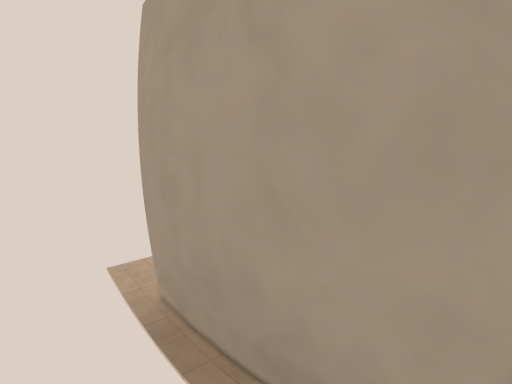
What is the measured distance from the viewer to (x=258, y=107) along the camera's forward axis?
0.835 metres

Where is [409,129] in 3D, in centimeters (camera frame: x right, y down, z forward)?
(35.0, -14.3, 49.4)

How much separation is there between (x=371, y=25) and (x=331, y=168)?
405 millimetres

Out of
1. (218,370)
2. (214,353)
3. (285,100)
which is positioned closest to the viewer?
(285,100)

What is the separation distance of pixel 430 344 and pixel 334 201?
49.8 centimetres

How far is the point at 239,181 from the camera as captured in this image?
37.91 inches

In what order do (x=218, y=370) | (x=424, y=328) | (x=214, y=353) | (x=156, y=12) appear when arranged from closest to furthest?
(x=424, y=328), (x=218, y=370), (x=214, y=353), (x=156, y=12)

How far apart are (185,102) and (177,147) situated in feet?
0.826

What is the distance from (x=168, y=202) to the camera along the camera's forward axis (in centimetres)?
150.0

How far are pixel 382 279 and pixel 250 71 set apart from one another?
792mm

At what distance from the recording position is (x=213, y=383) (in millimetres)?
1053

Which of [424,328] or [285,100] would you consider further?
[285,100]

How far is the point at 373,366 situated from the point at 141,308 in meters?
1.799

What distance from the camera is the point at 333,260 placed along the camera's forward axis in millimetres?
698

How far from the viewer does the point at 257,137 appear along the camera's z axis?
33.84 inches

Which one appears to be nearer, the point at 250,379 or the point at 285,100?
the point at 285,100

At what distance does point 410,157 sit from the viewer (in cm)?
50.4

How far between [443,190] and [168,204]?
1.422 meters

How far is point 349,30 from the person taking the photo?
1.796 ft

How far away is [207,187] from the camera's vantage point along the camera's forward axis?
1137mm

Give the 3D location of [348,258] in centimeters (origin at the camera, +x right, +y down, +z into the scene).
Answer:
(25.8, 18.6, 66.0)

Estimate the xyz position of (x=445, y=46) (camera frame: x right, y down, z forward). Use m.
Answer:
(0.419, -0.322, 0.384)

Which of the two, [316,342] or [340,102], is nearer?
[340,102]
